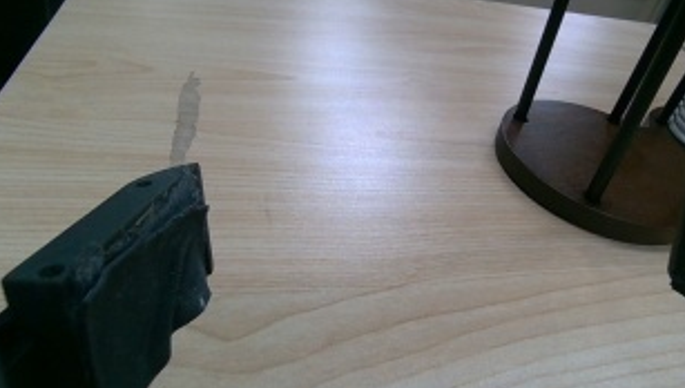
(1) How far is the surface at [521, 328] from where the picture was taken? Reply in plain English.
Solution: Its depth is about 6.2 in.
(2) Where along the depth axis is the surface at [362, 68], counting from the camera? Reply in plain English.
Solution: 11.5 in or so.
(3) Find the distance between the surface at [21, 175] and the camera. Reply in plain English.
Solution: 7.2 in.
(4) I'd like the distance from the camera to the surface at [271, 143]. Reply in plain English.
Solution: Approximately 8.6 in.
